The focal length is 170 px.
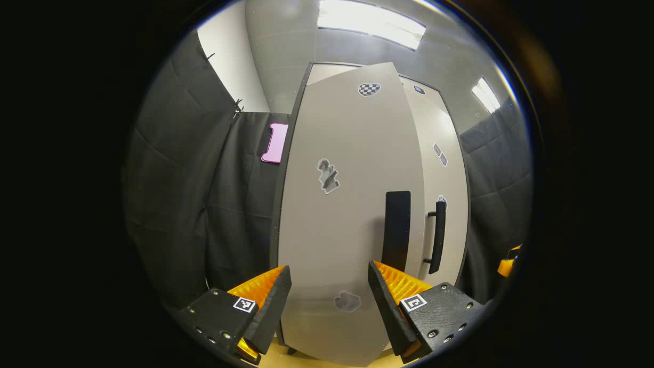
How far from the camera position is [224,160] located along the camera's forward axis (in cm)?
104.2

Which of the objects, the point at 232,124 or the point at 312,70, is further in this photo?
the point at 232,124

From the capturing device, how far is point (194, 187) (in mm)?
869

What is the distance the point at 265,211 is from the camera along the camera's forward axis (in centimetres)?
101.0

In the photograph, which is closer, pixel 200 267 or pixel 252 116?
pixel 200 267

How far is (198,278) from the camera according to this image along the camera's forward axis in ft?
2.46

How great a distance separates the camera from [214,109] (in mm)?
949

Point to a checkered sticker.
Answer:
(369, 88)

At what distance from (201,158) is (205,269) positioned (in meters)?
0.91

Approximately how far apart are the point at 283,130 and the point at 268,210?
2.170 feet

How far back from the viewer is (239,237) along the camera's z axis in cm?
94.2

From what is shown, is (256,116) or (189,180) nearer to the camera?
(189,180)

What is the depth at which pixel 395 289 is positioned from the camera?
88 mm

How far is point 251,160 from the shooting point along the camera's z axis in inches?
42.36

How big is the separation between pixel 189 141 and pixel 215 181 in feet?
1.24

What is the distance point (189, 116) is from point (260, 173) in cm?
69.8

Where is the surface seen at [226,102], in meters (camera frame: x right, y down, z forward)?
(-0.827, -0.763, 1.069)

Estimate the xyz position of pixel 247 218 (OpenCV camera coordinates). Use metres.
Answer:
(-0.510, 0.256, 0.979)
